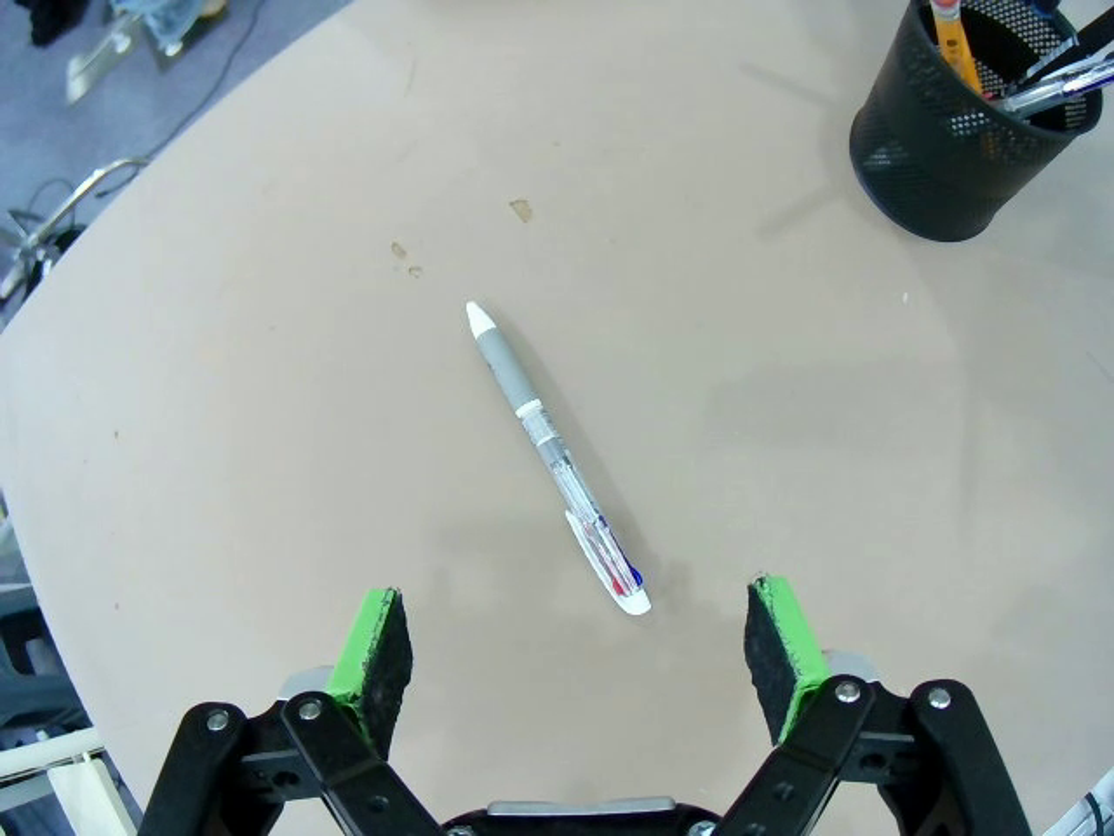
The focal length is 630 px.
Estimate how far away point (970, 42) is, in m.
0.183
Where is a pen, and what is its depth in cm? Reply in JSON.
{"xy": [557, 457], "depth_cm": 24.1}
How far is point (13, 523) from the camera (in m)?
0.293
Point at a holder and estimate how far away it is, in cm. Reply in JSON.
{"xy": [966, 133], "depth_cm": 16.4}
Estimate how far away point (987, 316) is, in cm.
23.0
